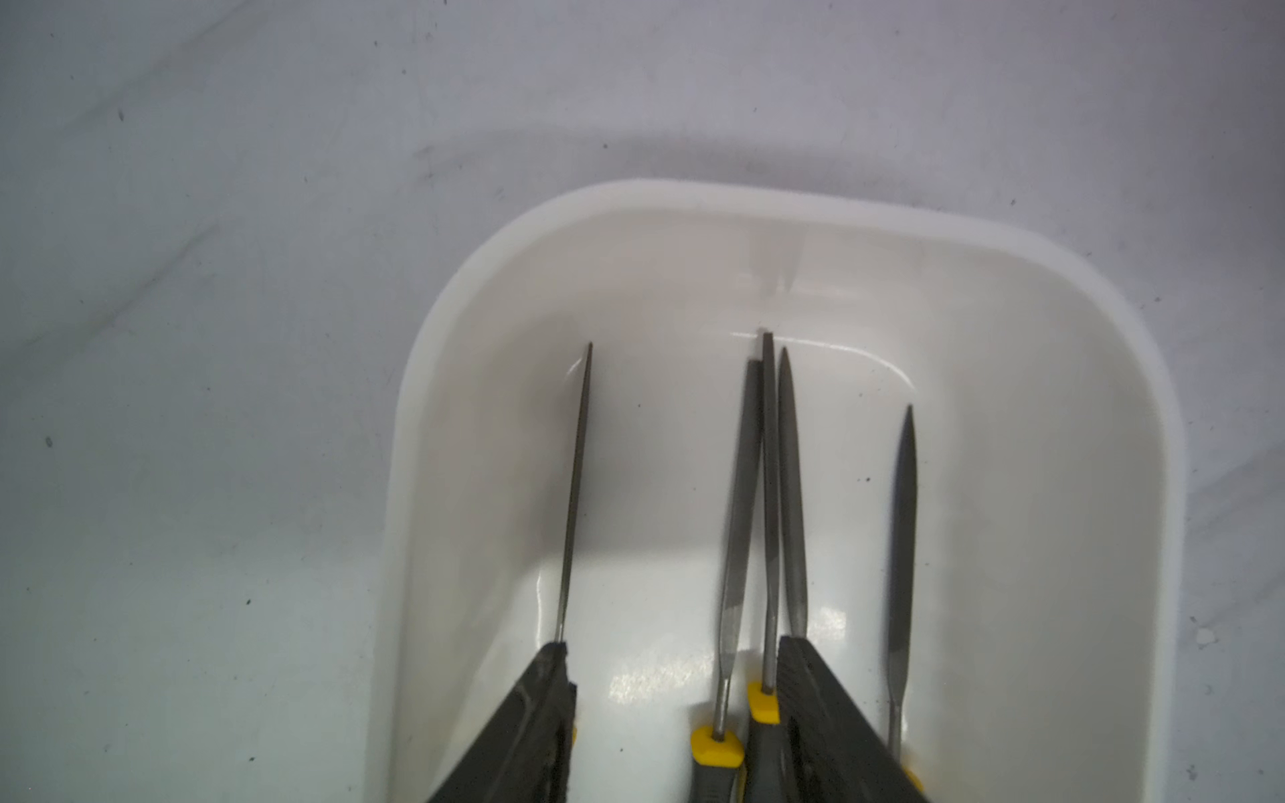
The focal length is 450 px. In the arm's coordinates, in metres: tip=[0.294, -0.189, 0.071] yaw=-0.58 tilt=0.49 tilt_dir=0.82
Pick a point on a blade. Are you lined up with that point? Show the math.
Blade: pixel (577, 461)
Going straight down, the gripper lands at: (646, 564)
Offset right in the picture ~ -0.023 m
Offset up in the picture ~ 0.033 m
Picture right, in the arm's axes = (cos(yaw), sin(yaw)) = (cos(-0.58), sin(-0.58)) = (0.836, -0.548)
Picture up, in the arm's axes = (-sin(yaw), cos(yaw)) = (0.548, 0.836)
Move = offset right * picture right + offset up * picture up = -0.023 * (0.836, -0.548) + 0.033 * (0.548, 0.836) = (-0.001, 0.040) m
Target = tip + move = (0.294, -0.189) + (-0.001, 0.040) = (0.293, -0.149) m
Distance to move = sqrt((-0.001)**2 + 0.040**2) = 0.040 m
Lined up (within 0.02 m)? 0.040 >= 0.02, so no
